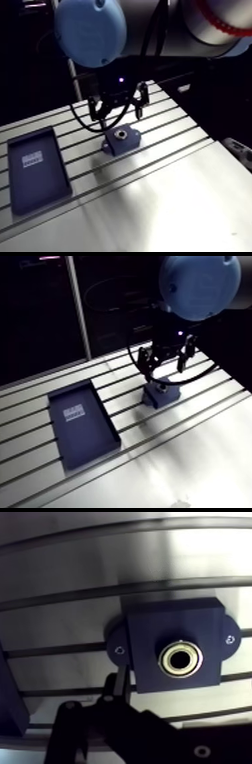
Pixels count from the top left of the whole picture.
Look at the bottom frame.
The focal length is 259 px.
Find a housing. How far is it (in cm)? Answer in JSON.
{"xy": [153, 623], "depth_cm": 19.3}
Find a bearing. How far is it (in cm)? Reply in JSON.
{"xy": [182, 644], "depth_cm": 19.5}
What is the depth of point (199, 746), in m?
0.083
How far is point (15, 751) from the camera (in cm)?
27.9
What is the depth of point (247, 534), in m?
0.184
